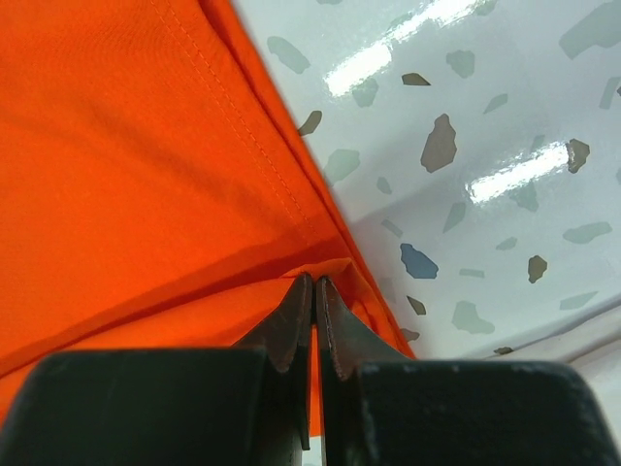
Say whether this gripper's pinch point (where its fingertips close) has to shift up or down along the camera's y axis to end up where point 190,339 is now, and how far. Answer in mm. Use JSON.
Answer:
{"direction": "down", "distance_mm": 42}

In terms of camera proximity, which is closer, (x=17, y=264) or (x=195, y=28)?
(x=195, y=28)

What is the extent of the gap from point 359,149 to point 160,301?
0.481 ft

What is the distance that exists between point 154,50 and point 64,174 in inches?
3.50

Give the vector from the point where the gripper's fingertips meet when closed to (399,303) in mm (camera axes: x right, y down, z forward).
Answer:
(41, 13, 35)

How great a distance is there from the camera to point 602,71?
0.13m

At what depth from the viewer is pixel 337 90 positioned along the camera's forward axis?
15.2 centimetres

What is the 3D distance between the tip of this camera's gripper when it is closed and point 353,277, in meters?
0.04

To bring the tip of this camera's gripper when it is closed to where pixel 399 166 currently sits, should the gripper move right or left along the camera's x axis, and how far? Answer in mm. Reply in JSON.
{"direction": "right", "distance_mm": 35}

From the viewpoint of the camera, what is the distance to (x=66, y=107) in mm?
182

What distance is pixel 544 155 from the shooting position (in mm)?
143

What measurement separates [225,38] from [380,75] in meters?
0.06

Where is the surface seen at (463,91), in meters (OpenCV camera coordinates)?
(0.054, -0.055, 0.141)

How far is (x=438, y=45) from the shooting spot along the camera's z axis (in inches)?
5.41

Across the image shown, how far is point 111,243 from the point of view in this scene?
21.3 cm

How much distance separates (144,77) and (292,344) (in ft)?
0.48

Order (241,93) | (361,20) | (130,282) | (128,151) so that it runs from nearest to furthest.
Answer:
(361,20) < (241,93) < (128,151) < (130,282)

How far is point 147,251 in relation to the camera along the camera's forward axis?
20.9 centimetres

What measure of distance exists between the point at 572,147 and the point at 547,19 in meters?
0.04

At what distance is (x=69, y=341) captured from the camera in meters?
0.26

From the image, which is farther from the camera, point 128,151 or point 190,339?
point 190,339

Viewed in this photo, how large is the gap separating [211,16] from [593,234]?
0.575 feet

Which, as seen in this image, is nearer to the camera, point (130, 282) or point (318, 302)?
point (318, 302)

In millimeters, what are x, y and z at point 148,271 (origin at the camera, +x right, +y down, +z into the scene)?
(-96, 18, 214)

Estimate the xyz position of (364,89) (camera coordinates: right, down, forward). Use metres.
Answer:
(0.018, -0.059, 0.150)

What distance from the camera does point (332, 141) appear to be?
161mm

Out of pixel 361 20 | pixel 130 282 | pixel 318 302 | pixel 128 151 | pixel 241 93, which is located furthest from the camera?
pixel 130 282
